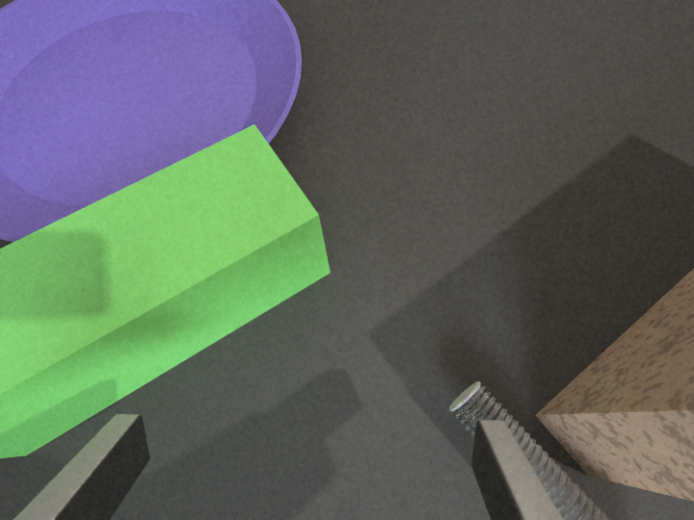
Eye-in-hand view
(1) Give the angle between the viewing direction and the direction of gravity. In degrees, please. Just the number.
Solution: 24
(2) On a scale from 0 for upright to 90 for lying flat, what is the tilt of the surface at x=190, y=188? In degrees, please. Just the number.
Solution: 90
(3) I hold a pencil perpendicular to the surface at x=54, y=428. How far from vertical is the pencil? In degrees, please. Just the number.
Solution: 90
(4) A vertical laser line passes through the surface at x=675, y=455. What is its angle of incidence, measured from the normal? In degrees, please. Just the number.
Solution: 90
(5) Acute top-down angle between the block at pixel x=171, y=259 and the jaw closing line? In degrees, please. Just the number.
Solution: 34
